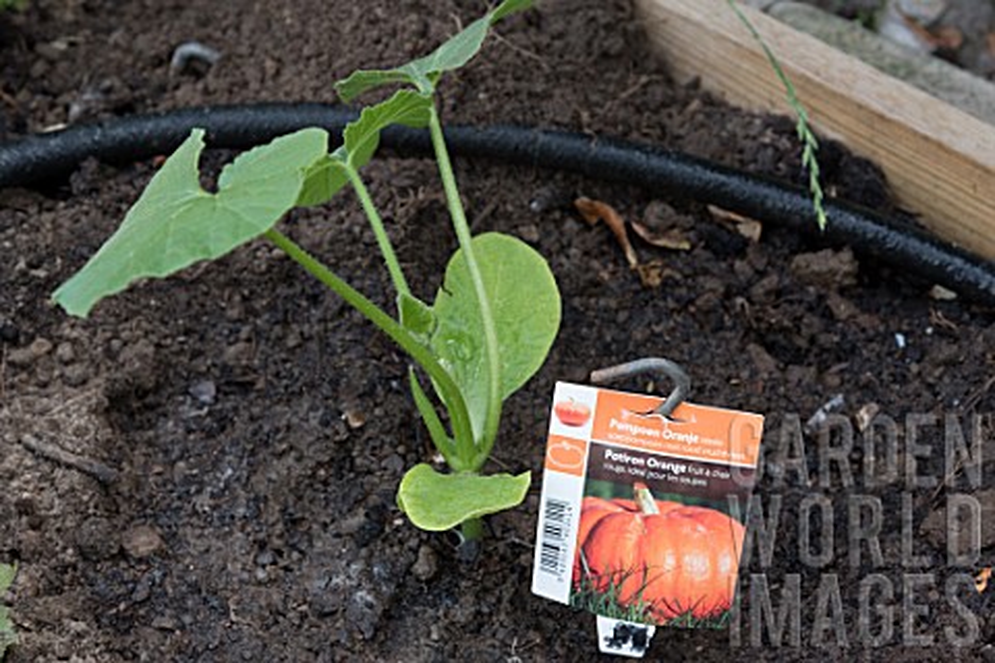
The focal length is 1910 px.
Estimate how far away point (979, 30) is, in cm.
110.2
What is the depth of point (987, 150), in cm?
84.1
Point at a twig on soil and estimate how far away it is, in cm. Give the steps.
Location: (69, 458)
Opposite edges: (21, 438), (117, 479)
Span in pixels = √((117 - 21)² + (479 - 438)²) = 104 px
Physical span ≈ 4.1 cm
Distance = focal length · physical span / span in pixels = 1910 · 4.1 / 104 = 75.3 cm
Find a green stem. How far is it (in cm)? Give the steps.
Location: (479, 293)
Opposite edges: (434, 106), (488, 454)
Span in pixels = √((488 - 434)² + (454 - 106)²) = 352 px
Physical span ≈ 13.0 cm
Distance = focal length · physical span / span in pixels = 1910 · 13.0 / 352 = 70.5 cm
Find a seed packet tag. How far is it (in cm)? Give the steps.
Location: (643, 512)
Opposite edges: (637, 655), (649, 396)
Span in pixels = √((649 - 637)² + (655 - 396)²) = 259 px
Physical span ≈ 9.3 cm
Distance = focal length · physical span / span in pixels = 1910 · 9.3 / 259 = 68.6 cm
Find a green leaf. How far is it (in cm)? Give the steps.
Location: (195, 214)
Opposite edges: (54, 299), (326, 137)
Span in pixels = √((326 - 54)² + (299 - 137)²) = 317 px
Physical span ≈ 10.1 cm
Distance = focal length · physical span / span in pixels = 1910 · 10.1 / 317 = 60.9 cm
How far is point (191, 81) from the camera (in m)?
0.94
